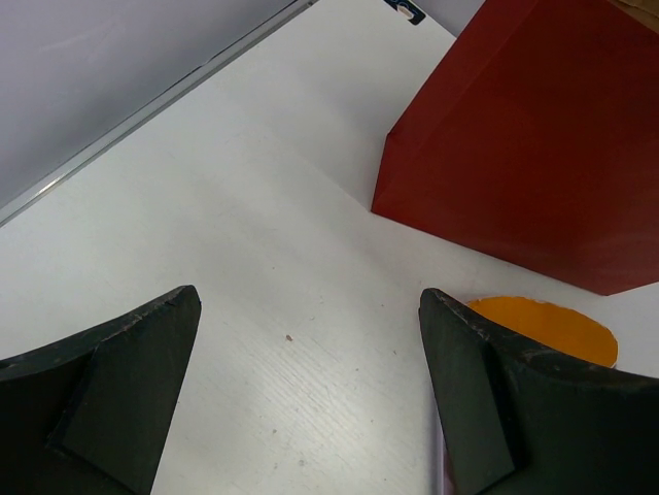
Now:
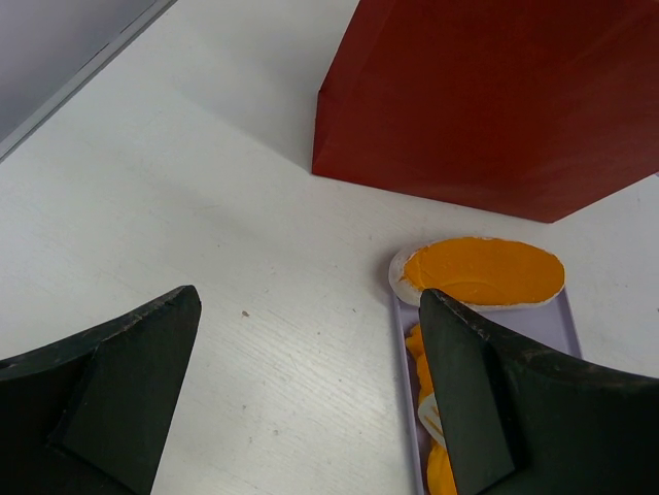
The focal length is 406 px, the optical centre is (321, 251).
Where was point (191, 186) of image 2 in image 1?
[256, 207]
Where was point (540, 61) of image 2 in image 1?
[623, 135]
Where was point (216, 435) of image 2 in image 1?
[243, 455]
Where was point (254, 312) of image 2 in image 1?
[298, 338]
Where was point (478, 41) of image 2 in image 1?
[562, 109]
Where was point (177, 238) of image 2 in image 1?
[236, 255]
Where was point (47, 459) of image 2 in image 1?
on the gripper
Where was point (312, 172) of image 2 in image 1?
[371, 210]
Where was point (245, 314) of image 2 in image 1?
[289, 338]
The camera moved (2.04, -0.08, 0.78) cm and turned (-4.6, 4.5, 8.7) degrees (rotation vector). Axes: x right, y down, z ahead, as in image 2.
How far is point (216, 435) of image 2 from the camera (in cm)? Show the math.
Same point in image 1: (243, 455)
Lens distortion: small
With the camera's turn undone = (243, 455) rotated by (4.6, -4.5, -8.7) degrees = (242, 430)
Shift in x = 242 - 216 = 26 px
Pixels from centre = 242 - 321 = -79 px
Depth = (focal length × move right - pixels from centre × move ahead) / shift = (406 × 2.04 - (-79) × 0.78) / 26 = (828.24 - (-61.62)) / 26 = 889.86 / 26 = 34.2 cm
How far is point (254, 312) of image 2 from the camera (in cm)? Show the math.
Same point in image 1: (298, 338)
Lens distortion: small
With the camera's turn undone = (298, 338) rotated by (4.6, -4.5, -8.7) degrees = (277, 310)
Shift in x = 277 - 254 = 23 px
Pixels from centre = 277 - 321 = -44 px
Depth = (focal length × move right - pixels from centre × move ahead) / shift = (406 × 2.04 - (-44) × 0.78) / 23 = (828.24 - (-34.32)) / 23 = 862.56 / 23 = 37.5 cm
